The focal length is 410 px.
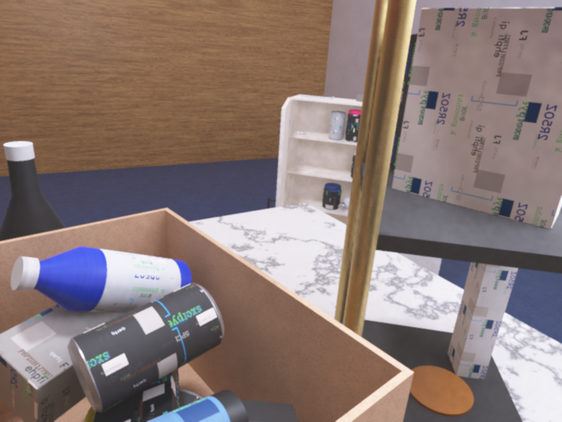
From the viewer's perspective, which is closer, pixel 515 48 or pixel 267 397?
pixel 515 48

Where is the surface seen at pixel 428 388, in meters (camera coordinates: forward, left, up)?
(0.552, -0.197, -0.237)

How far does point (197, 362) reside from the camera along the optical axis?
1.855 feet

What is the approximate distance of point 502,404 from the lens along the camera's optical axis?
54.0 cm

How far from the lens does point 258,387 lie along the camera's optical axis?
453mm

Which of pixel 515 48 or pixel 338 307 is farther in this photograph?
pixel 338 307

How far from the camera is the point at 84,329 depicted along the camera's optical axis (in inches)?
15.79

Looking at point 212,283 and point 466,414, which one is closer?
point 212,283

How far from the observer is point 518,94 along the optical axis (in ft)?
1.252

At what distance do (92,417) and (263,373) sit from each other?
184 mm

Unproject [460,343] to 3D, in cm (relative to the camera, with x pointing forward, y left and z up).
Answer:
(57.9, -25.1, -18.5)

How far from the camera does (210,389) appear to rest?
1.800 ft

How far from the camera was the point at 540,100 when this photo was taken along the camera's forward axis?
0.372m

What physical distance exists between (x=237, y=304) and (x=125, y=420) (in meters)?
0.153

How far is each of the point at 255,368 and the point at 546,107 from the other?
1.254 ft

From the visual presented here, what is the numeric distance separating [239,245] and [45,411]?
0.611 meters

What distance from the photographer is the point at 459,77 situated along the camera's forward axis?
409 mm
